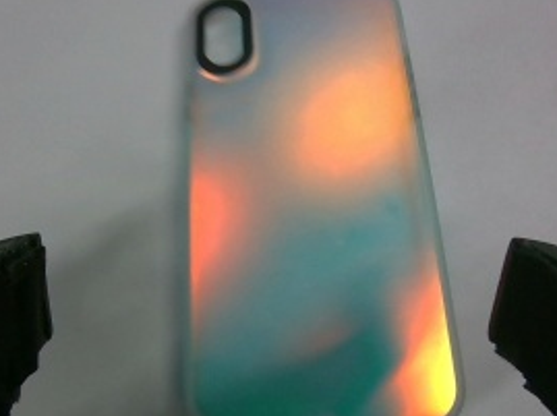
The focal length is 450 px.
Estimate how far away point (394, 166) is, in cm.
14.9
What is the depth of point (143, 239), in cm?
14.7
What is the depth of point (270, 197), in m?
0.149
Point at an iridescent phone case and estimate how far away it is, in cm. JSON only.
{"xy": [319, 357], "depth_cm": 13.3}
